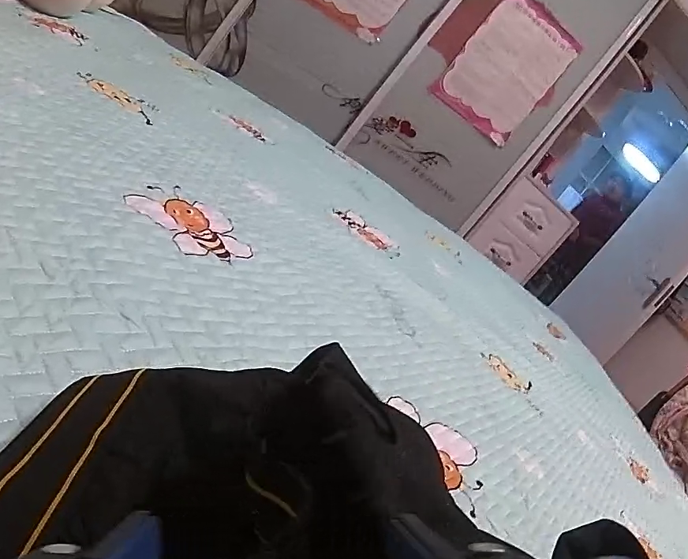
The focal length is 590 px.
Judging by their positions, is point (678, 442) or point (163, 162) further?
point (678, 442)

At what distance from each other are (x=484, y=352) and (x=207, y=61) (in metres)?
1.841

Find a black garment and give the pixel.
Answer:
(269, 446)

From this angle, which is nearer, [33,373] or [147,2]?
[33,373]

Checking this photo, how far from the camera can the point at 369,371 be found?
0.559 m

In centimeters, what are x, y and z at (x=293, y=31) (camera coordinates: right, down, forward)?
(-17.9, -101.5, 222.5)

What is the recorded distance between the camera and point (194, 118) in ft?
2.930

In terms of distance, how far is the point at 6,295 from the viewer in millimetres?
305

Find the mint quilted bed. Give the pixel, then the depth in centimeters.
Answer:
(8, 320), 29.1 centimeters

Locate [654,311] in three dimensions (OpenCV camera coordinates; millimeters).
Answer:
(1555, 96, 2641)

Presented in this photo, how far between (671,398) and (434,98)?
1488mm

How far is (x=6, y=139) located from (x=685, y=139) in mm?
3533

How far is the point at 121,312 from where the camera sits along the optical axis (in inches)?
14.40

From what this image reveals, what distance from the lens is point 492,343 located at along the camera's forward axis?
38.15 inches

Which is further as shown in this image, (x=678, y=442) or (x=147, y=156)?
(x=678, y=442)

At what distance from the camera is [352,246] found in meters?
0.865

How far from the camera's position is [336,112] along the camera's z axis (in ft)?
7.803

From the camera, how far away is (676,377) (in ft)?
8.337

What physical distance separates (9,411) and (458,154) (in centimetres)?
240.2
